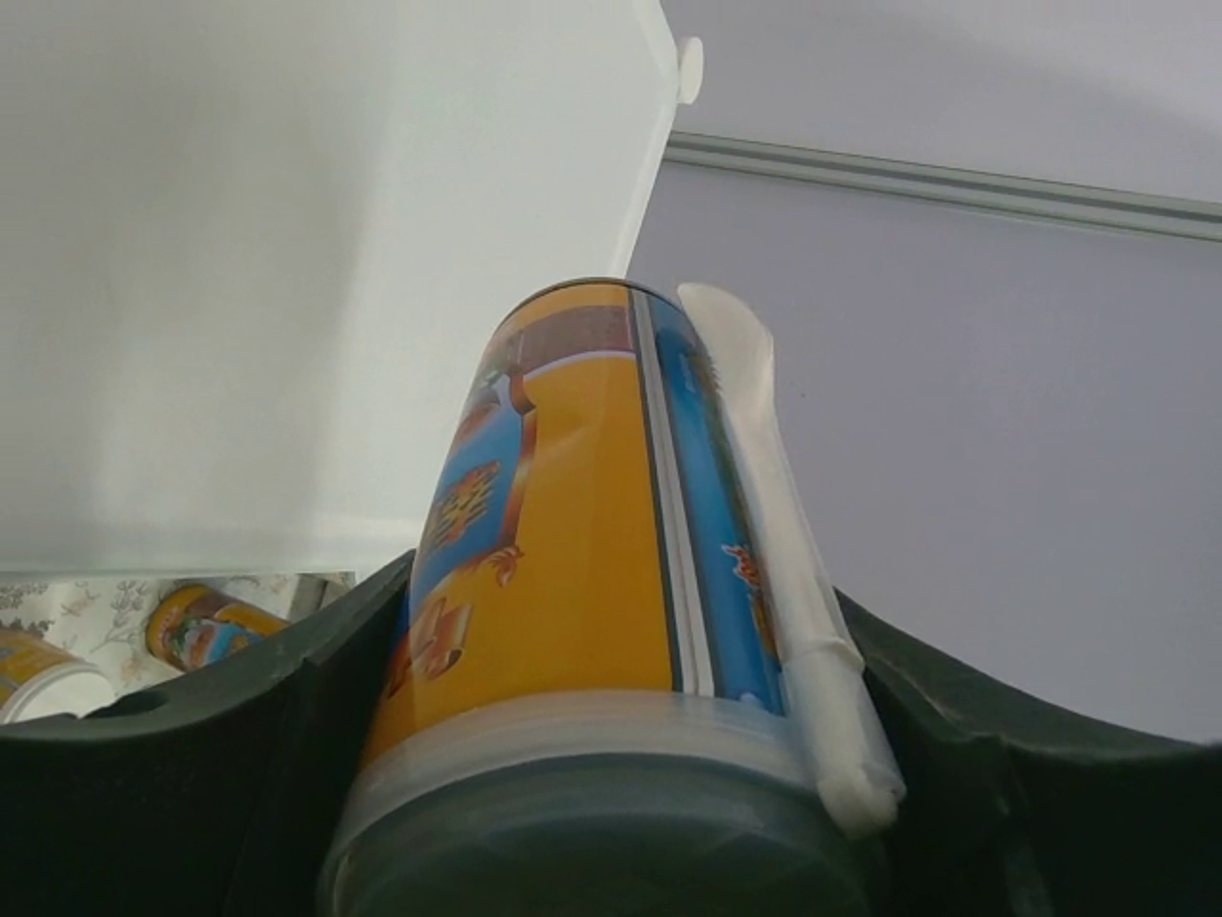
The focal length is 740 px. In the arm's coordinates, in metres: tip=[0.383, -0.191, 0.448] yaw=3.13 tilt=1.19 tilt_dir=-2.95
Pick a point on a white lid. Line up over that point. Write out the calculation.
White lid: at (281, 211)
Where the gripper would land: (155, 427)
Error right in the picture ~ 0.057 m
Error up in the picture ~ 0.036 m
Picture right, in the arm's axes = (cos(yaw), sin(yaw)) = (cos(3.13), sin(3.13)) = (-1.000, 0.012)
Picture up, in the arm's axes = (-sin(yaw), cos(yaw)) = (-0.012, -1.000)
Move = error right * picture right + error up * picture up = 0.057 * (-1.000, 0.012) + 0.036 * (-0.012, -1.000) = (-0.057, -0.035) m
Target = tip + move = (0.383, -0.191) + (-0.057, -0.035) = (0.326, -0.226) m
Length of the move = sqrt((-0.057)**2 + (-0.035)**2) = 0.067 m
Lined up before the move (within 0.02 m)? 0.067 >= 0.02, so no
